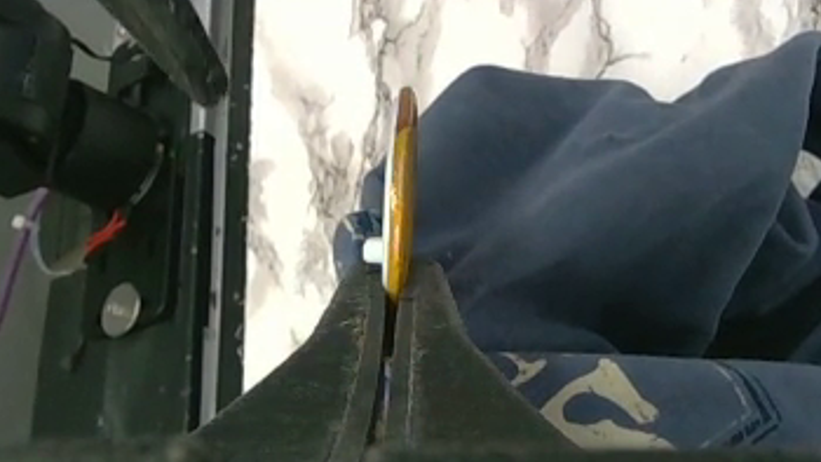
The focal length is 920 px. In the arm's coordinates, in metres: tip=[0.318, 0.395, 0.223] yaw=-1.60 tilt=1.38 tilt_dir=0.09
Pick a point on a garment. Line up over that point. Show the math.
Garment: at (662, 296)
Going straight down, the gripper lands at: (543, 354)
Gap right in the image: about 0.021 m
Gap up in the image: about 0.014 m
Image right, in the arm's axes = (cos(yaw), sin(yaw)) = (cos(-1.60), sin(-1.60)) = (-0.029, -1.000)
Image up, in the arm's axes = (-sin(yaw), cos(yaw)) = (1.000, -0.029)
Move = gap right * image right + gap up * image up = 0.021 * (-0.029, -1.000) + 0.014 * (1.000, -0.029) = (0.013, -0.021) m
New position = tip + move = (0.318, 0.395) + (0.013, -0.021) = (0.331, 0.374) m
Length of the move = sqrt(0.013^2 + (-0.021)^2) = 0.025 m
Lined up before the move (within 0.02 m)? 0.025 >= 0.02, so no
